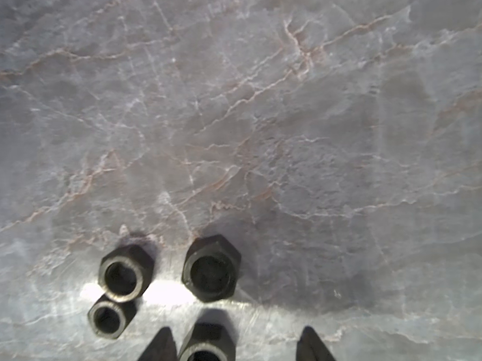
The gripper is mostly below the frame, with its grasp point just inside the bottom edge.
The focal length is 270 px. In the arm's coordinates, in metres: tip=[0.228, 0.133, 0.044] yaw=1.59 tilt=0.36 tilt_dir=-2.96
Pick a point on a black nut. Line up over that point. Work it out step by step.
Black nut: pixel (205, 359)
Where the gripper would land: (237, 299)
Error right in the picture ≈ -0.013 m
Error up in the picture ≈ -0.026 m
Picture right, in the arm's axes = (cos(yaw), sin(yaw)) = (cos(1.59), sin(1.59)) = (-0.019, 1.000)
Picture up, in the arm's axes = (-sin(yaw), cos(yaw)) = (-1.000, -0.019)
Move = error right × picture right + error up × picture up = -0.013 × (-0.019, 1.000) + (-0.026) × (-1.000, -0.019) = (0.026, -0.013) m
New position = tip + move = (0.228, 0.133) + (0.026, -0.013) = (0.254, 0.120) m
Distance to move = √(0.026² + (-0.013)²) = 0.029 m
Lined up already (within 0.02 m)? 0.029 ≥ 0.02, so no
